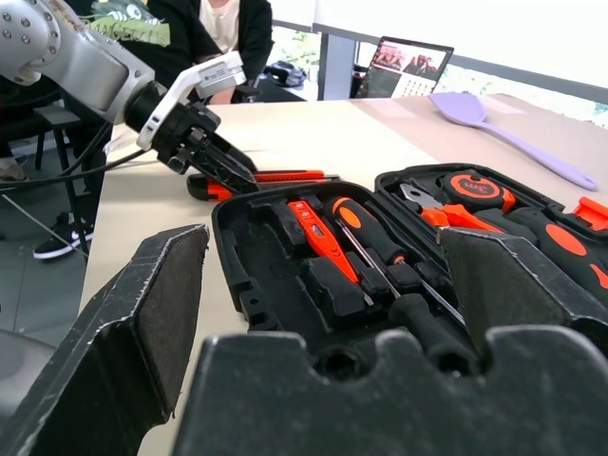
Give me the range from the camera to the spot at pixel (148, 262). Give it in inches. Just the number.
2.7

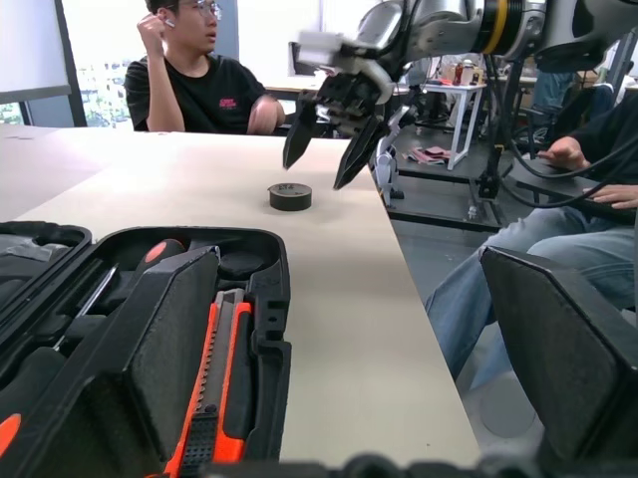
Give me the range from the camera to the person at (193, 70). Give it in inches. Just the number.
43.7

